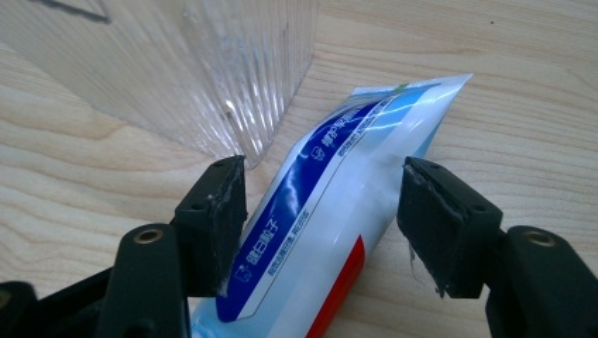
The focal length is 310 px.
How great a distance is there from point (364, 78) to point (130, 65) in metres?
0.11

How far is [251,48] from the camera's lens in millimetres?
92

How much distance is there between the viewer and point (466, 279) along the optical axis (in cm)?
7.2

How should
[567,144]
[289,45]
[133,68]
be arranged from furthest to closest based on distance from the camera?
[567,144] > [289,45] > [133,68]

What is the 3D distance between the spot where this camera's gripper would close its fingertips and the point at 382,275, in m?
0.05

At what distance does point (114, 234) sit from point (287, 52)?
0.358 feet

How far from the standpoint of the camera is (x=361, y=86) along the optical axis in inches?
6.23

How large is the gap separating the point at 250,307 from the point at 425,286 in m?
0.07

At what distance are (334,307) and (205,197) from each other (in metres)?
0.06

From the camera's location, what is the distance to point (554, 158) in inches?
5.54

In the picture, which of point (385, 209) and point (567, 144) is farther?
point (567, 144)

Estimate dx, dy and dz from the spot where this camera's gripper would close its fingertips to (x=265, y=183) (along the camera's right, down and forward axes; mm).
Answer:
(-24, 0, 30)

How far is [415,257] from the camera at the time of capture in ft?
0.42

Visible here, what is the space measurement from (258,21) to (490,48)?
0.14 meters

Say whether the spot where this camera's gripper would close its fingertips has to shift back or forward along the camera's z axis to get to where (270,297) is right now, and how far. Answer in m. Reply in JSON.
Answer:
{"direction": "back", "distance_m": 0.020}

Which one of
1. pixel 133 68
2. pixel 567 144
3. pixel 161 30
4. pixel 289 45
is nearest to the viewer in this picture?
pixel 161 30

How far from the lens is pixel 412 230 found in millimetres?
91

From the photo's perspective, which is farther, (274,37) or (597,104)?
(597,104)

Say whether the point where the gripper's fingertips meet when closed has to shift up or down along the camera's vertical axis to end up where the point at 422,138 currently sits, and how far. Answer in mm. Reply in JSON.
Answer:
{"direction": "up", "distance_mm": 18}

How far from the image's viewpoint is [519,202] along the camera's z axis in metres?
0.13

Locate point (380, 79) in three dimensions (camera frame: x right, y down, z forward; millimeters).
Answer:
(43, -47, 160)

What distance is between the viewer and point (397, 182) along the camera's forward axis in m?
0.10

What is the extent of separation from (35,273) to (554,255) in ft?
0.59

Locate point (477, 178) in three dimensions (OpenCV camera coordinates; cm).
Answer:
(8.2, 0.4, 13.9)

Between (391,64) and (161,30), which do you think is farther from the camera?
(391,64)

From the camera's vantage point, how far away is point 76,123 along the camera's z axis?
0.16 m

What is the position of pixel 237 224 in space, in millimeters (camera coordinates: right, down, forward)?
(-18, 16, 90)
